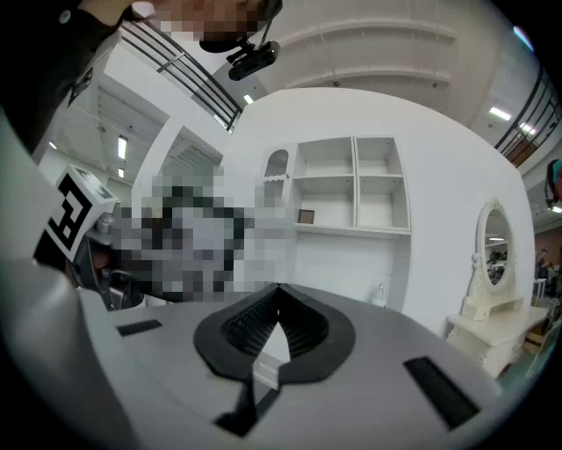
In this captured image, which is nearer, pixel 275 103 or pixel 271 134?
pixel 271 134

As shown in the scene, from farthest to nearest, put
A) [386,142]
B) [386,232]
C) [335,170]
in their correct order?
1. [335,170]
2. [386,142]
3. [386,232]

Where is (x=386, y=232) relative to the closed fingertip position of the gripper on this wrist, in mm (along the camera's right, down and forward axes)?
(524, 1, 448)

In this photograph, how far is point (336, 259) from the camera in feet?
2.819

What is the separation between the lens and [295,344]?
79 millimetres

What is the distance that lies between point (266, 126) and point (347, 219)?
159.2 cm

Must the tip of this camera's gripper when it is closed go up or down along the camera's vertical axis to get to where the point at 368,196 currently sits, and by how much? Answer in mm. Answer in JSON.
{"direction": "up", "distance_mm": 231}

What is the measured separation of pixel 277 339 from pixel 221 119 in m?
3.107

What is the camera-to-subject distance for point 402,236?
22.42 inches

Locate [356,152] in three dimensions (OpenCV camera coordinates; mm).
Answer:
(466, -430, 708)

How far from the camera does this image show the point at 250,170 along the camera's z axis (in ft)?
4.747

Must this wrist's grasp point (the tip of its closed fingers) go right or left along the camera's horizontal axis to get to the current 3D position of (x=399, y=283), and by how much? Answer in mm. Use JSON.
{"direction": "right", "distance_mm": 644}

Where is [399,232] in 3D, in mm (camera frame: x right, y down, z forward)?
(580, 54, 525)

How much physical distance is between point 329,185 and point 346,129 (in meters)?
0.697

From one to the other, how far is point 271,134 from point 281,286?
177.3 centimetres

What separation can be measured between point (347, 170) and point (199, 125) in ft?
6.545

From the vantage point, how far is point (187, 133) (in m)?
1.400

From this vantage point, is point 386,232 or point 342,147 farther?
point 342,147

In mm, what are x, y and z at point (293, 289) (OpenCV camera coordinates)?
(9, 54, 98)

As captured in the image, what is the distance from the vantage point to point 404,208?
560 millimetres

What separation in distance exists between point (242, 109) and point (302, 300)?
10.584ft

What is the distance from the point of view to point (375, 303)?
0.572 m

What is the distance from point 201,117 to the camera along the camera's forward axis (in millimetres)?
1441

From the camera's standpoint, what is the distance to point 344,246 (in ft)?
2.810

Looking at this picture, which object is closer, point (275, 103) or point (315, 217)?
point (315, 217)

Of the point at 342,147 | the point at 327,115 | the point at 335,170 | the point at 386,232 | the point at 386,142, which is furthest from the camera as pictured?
the point at 327,115

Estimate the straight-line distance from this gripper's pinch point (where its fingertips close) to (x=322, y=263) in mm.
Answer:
877
